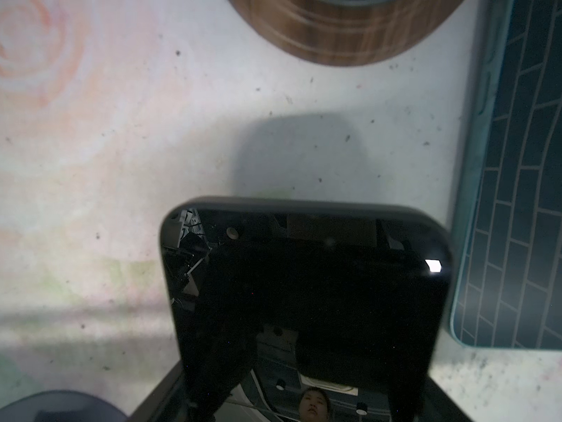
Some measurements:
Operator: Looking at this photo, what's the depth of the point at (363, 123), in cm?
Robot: Roughly 8.2 centimeters from the viewpoint.
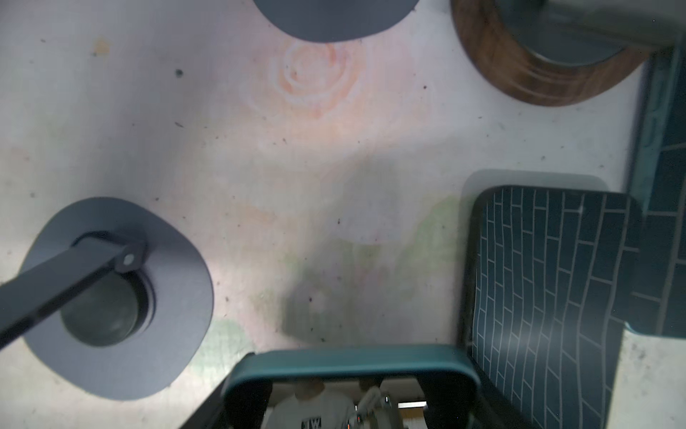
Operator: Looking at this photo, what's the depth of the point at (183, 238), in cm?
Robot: Roughly 10.8 centimeters from the viewpoint.
